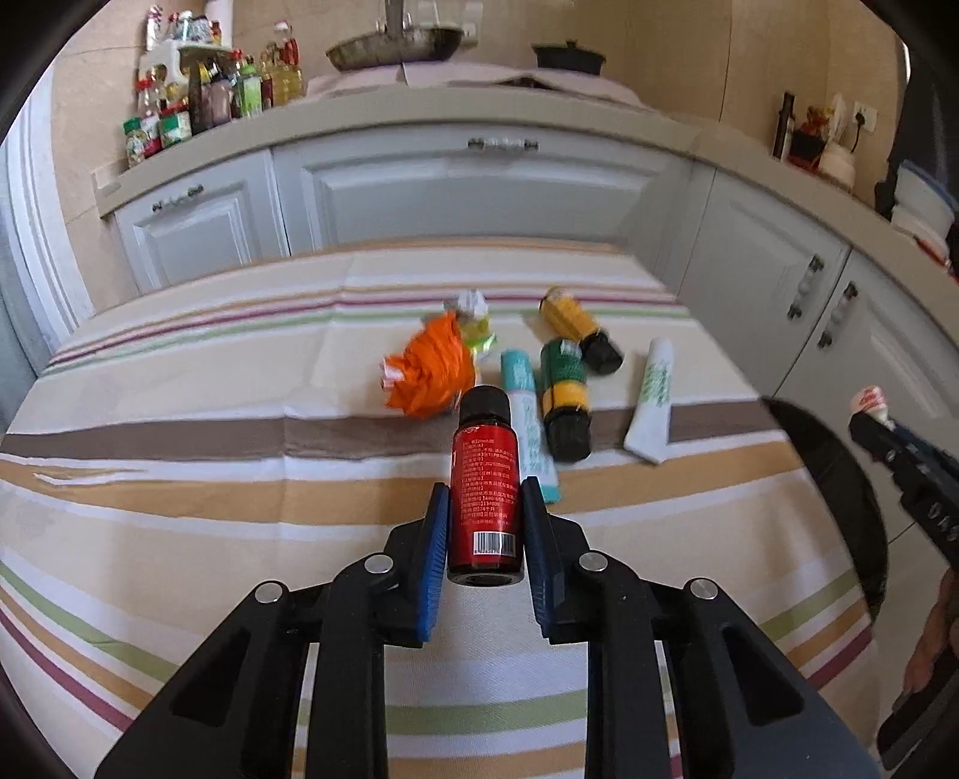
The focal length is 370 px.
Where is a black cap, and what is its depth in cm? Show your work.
Location: (485, 405)
Opposite edges: (459, 406), (509, 404)
Size in pixels = sqrt((509 - 459)^2 + (406 - 404)^2) = 50 px
Physical size ≈ 1.8 cm
Depth = focal length * physical size / size in pixels = 370 * 1.8 / 50 = 13.3 cm
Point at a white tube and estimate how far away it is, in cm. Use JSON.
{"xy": [650, 401], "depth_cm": 19.2}
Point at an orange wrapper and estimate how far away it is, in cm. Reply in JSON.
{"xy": [434, 372], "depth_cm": 16.0}
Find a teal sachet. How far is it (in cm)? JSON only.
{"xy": [531, 419], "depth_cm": 17.7}
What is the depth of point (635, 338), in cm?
25.0
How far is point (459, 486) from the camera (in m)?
0.114
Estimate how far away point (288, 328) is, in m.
0.242
